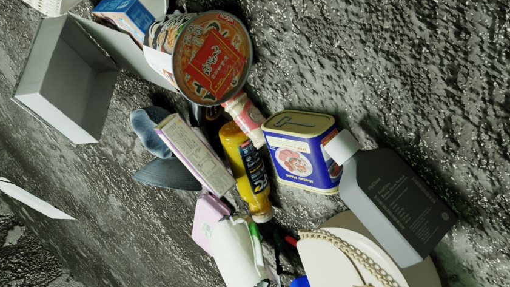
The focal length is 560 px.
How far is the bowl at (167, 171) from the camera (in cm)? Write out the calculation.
Edges: (133, 177), (200, 184)
Physical size ≈ 13.3 cm
Size in pixels = √((200 - 133)² + (184 - 177)²) = 67 px
Depth = focal length × physical size / size in pixels = 560 × 13.3 / 67 = 111.2 cm
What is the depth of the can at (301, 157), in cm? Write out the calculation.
Edges: (301, 110), (301, 188)
Physical size ≈ 10.6 cm
Size in pixels = 188 - 110 = 78 px
Depth = focal length × physical size / size in pixels = 560 × 10.6 / 78 = 76.1 cm
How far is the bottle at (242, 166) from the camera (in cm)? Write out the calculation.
Edges: (230, 121), (266, 222)
Physical size ≈ 17.5 cm
Size in pixels = √((266 - 230)² + (222 - 121)²) = 107 px
Depth = focal length × physical size / size in pixels = 560 × 17.5 / 107 = 91.6 cm
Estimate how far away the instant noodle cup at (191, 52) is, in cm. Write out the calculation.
Edges: (143, 54), (252, 54)
Physical size ≈ 14.9 cm
Size in pixels = 252 - 143 = 109 px
Depth = focal length × physical size / size in pixels = 560 × 14.9 / 109 = 76.6 cm
